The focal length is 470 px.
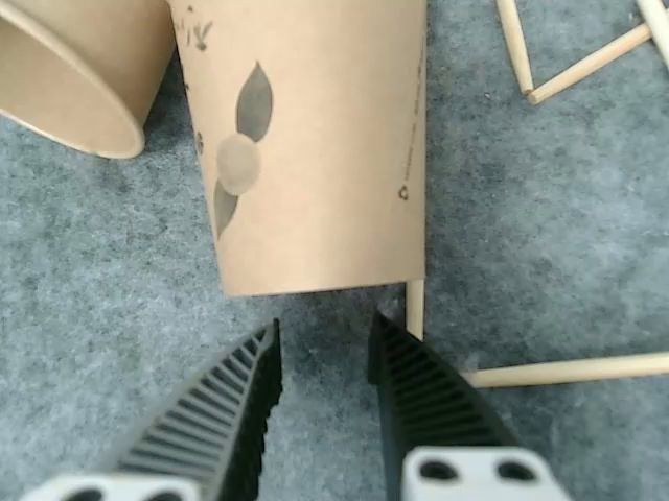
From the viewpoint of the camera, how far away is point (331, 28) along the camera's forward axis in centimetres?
8.2

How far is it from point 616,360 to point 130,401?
128 mm

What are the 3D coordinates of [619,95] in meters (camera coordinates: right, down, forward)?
(0.079, -0.040, 0.127)

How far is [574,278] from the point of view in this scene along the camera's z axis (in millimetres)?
124

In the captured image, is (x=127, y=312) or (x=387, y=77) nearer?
(x=387, y=77)

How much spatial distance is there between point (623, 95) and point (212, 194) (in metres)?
0.111

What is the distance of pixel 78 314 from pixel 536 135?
14.0 cm

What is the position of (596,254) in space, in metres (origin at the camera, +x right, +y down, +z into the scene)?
(0.071, 0.002, 0.123)

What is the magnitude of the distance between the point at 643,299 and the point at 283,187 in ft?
0.320

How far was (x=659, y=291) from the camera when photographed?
12.0 cm

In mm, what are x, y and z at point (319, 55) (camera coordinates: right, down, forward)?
(-1, -33, 82)

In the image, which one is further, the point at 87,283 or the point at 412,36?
the point at 87,283

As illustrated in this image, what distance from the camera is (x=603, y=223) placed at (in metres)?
0.124

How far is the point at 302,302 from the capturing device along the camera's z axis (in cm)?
13.2

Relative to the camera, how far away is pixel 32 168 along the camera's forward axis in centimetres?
15.0

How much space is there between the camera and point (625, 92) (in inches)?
4.98

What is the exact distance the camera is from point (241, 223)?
0.092 metres

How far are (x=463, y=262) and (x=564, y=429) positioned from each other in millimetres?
48

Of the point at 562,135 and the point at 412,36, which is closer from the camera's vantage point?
the point at 412,36

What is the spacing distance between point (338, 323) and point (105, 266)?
2.80 inches

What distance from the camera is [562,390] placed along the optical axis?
12.1cm
